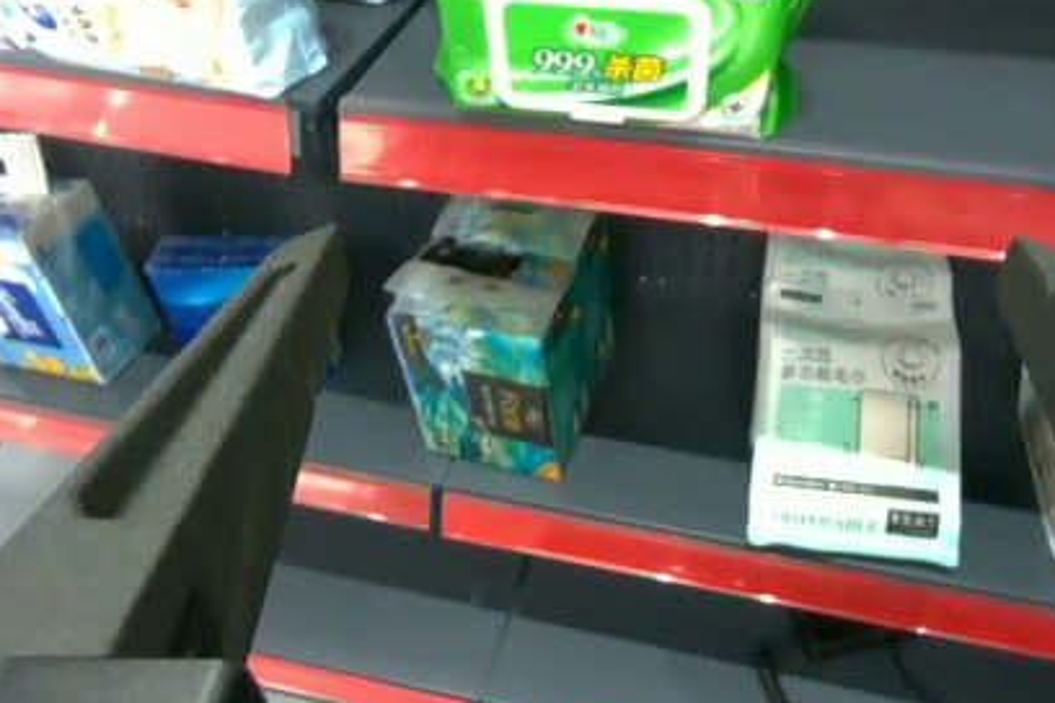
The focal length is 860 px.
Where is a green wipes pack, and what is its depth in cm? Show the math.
Position in the image: (616, 14)
Edge pixels: (438, 16), (798, 25)
Size in pixels = sqrt((798 - 438)^2 + (25 - 16)^2) = 360 px
Real size ≈ 18.1 cm
Distance from the camera = focal length * real size / size in pixels = 860 * 18.1 / 360 = 43.2 cm
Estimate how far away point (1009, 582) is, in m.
0.68
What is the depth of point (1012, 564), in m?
0.69
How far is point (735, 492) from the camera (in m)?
0.73
